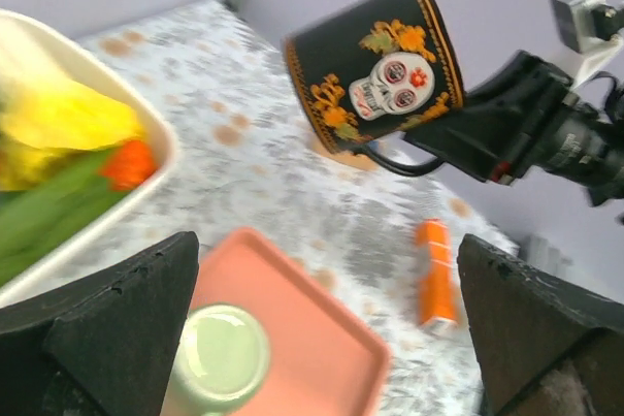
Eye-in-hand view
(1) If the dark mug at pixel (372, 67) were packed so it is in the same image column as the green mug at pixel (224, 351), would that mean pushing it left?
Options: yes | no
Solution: yes
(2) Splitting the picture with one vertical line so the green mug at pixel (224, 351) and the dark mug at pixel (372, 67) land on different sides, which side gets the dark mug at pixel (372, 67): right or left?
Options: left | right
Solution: right
